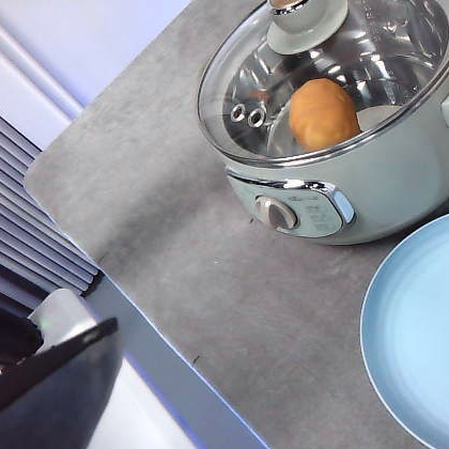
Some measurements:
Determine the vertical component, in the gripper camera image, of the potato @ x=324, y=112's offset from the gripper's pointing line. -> Up: 0.022 metres
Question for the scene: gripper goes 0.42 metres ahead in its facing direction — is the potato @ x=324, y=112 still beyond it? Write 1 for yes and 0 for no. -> 0
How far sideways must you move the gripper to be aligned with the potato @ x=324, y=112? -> Right: 0.029 metres
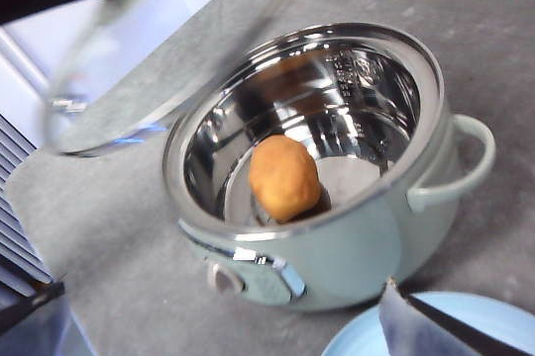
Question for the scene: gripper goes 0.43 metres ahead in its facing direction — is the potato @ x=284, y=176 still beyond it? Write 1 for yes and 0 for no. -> 0
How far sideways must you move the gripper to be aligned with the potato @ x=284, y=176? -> Right: 0.051 metres
